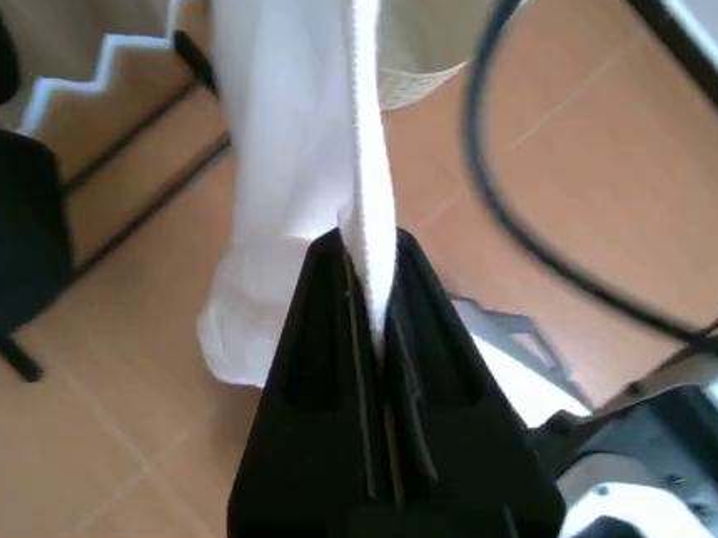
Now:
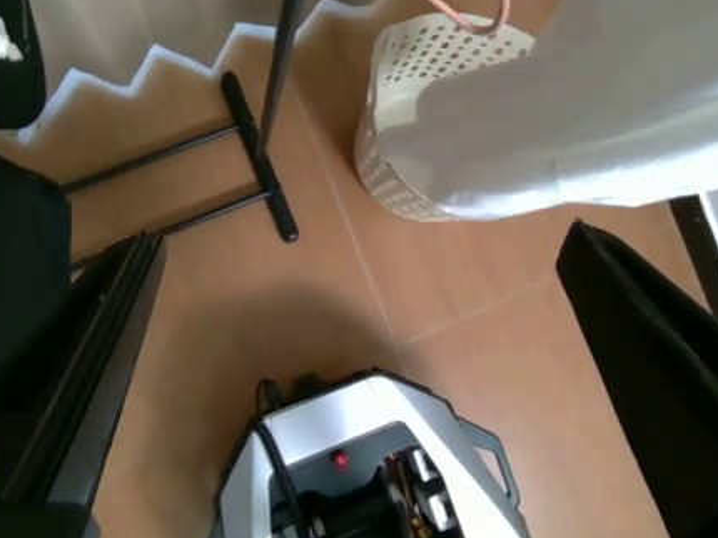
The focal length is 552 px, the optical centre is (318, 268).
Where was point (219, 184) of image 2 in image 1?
[205, 137]
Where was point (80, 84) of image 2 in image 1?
[53, 91]
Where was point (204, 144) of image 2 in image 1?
[182, 103]
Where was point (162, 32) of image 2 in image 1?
[111, 17]
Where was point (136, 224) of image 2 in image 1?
[144, 200]
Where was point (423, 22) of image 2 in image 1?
out of view
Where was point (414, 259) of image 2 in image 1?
[407, 149]
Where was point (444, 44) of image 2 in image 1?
out of view
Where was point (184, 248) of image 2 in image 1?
[194, 207]
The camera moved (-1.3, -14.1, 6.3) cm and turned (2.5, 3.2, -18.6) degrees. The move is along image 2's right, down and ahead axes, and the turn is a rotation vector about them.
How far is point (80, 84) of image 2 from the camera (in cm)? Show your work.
In image 1: (53, 91)
Lens distortion: small
With the camera's turn undone = (53, 91) rotated by (-2.5, -3.2, 18.6) degrees = (87, 32)
Disparity in y = 32 - 84 = -52 px
Pixels from centre = 32 - 268 = -236 px
Depth = (focal length * move down - pixels from centre * move ahead) / disparity = (552 * (-14.1) - (-236) * 6.3) / (-52) = (-7783.2 - (-1486.8)) / (-52) = -6296.4 / (-52) = 121.1 cm
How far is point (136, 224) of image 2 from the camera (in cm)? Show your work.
In image 1: (144, 200)
Lens distortion: small
With the camera's turn undone = (144, 200) rotated by (-2.5, -3.2, 18.6) degrees = (139, 165)
Disparity in y = 165 - 224 = -59 px
Pixels from centre = 165 - 268 = -103 px
Depth = (focal length * move down - pixels from centre * move ahead) / disparity = (552 * (-14.1) - (-103) * 6.3) / (-59) = (-7783.2 - (-648.9)) / (-59) = -7134.3 / (-59) = 120.9 cm
